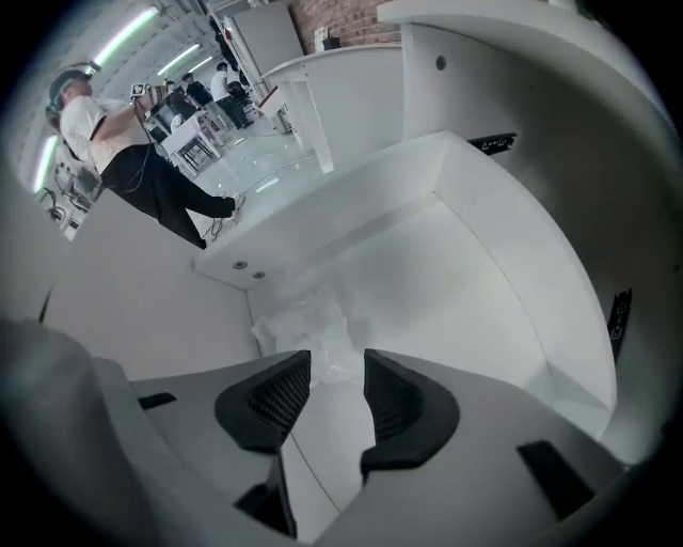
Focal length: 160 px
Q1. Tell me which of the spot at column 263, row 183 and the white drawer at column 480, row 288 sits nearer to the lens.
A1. the white drawer at column 480, row 288

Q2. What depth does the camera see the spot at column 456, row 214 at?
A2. about 34.9 centimeters

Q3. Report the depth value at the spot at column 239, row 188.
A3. about 135.7 centimeters

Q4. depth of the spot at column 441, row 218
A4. about 35.1 centimeters

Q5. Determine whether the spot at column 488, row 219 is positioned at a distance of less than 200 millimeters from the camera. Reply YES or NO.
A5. NO

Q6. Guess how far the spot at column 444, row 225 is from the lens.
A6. about 34.3 centimeters

